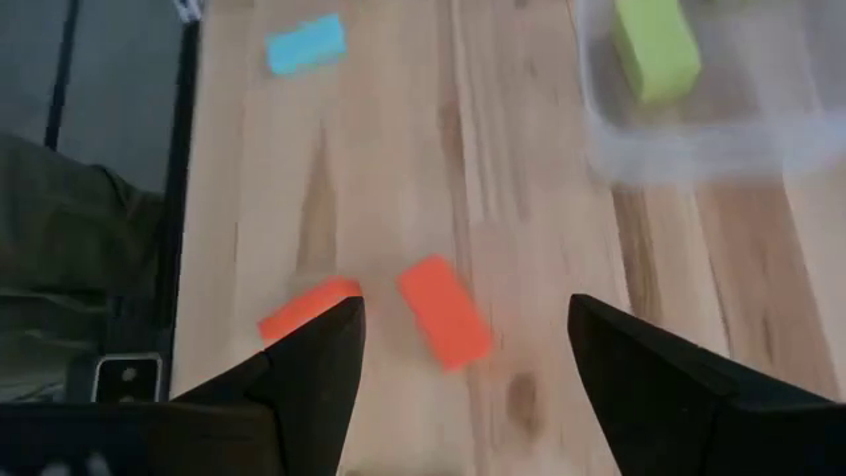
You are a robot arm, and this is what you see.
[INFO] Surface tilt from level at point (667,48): 3 degrees
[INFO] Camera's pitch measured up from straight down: 21 degrees
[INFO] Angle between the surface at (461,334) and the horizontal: 5 degrees
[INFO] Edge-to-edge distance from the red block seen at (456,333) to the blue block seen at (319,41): 7.5 in
